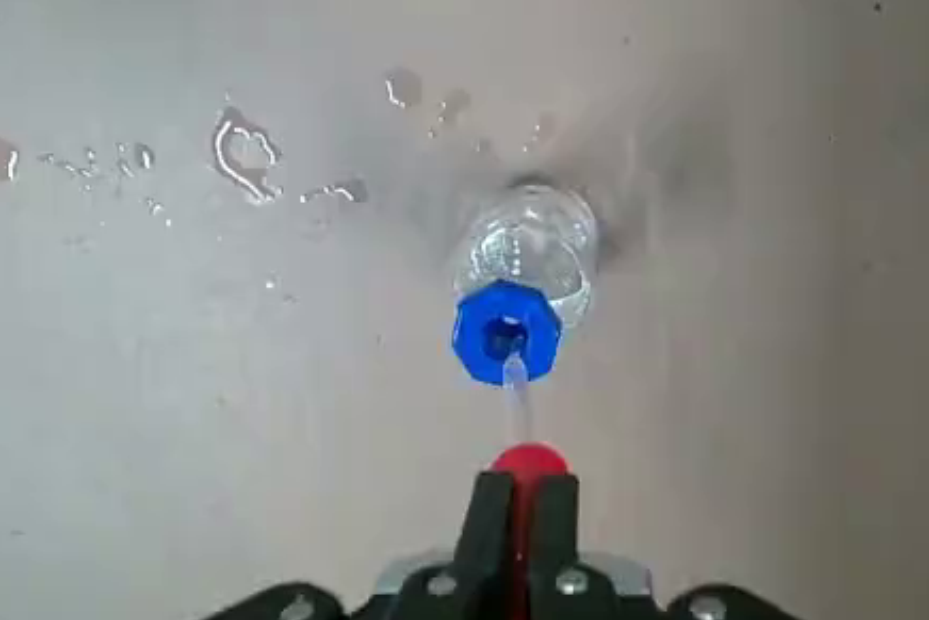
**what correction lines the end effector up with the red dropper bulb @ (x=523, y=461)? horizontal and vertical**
left: 0.2 cm, up: 0.9 cm

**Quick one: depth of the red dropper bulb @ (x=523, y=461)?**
about 15.7 cm

